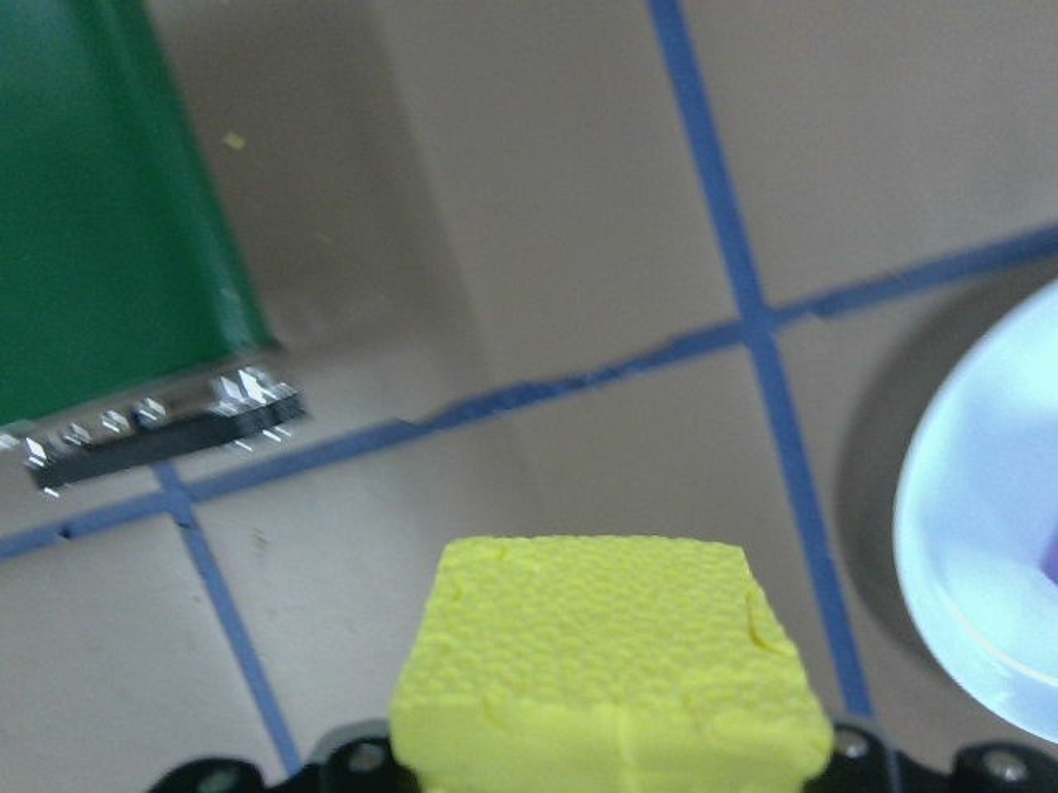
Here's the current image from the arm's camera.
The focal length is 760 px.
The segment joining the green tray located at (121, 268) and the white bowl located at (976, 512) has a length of 286 millimetres.
